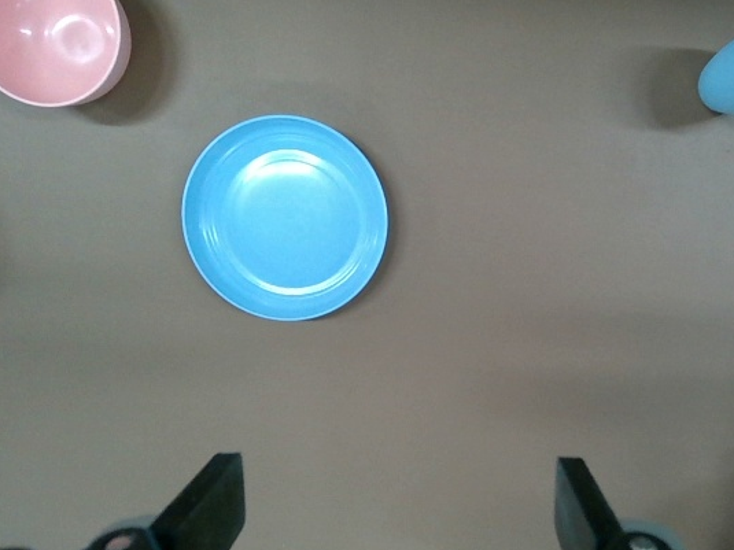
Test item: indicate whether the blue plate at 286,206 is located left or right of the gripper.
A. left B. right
A. left
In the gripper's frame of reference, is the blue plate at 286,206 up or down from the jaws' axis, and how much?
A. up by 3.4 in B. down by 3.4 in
A. up by 3.4 in
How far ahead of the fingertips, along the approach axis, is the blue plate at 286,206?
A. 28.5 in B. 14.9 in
B. 14.9 in
